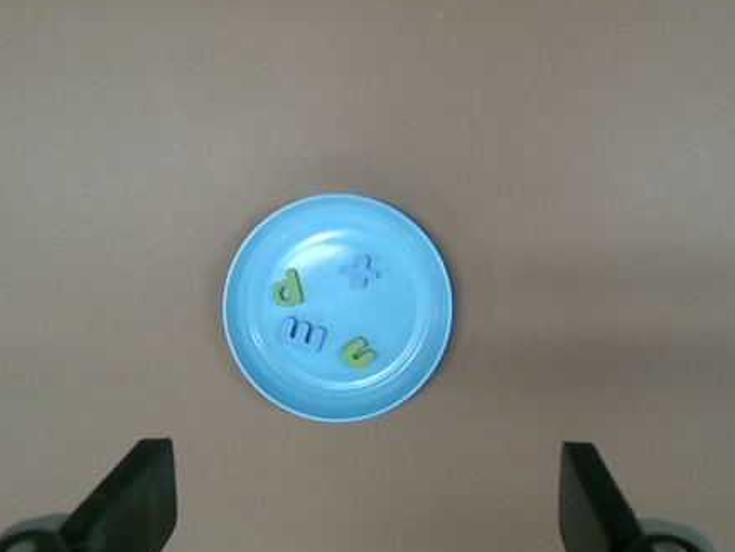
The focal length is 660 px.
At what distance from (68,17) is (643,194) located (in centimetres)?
54.4

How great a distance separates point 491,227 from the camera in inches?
23.26

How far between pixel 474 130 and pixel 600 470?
18.99 inches

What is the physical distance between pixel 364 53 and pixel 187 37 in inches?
6.26

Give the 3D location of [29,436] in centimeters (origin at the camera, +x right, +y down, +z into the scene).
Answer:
(-30.6, 14.4, 62.1)

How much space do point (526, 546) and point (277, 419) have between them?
26.1cm

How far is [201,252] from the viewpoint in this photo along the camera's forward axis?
59.9 cm

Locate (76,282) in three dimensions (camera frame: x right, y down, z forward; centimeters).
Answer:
(-26.1, 0.5, 60.5)

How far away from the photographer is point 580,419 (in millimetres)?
606

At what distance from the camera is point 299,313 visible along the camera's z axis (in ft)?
1.955

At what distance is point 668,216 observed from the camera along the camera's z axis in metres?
0.586

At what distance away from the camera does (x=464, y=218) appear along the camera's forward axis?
23.25 inches

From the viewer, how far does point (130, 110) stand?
23.19 inches

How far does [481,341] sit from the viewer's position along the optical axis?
601 mm

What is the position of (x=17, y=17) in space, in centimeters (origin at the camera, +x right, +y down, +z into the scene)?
(-31.1, -23.0, 58.4)

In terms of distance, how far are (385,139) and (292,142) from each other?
8.4 centimetres

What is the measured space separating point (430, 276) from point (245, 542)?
301 millimetres

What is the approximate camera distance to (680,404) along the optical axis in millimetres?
602

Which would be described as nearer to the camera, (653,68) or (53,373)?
(653,68)
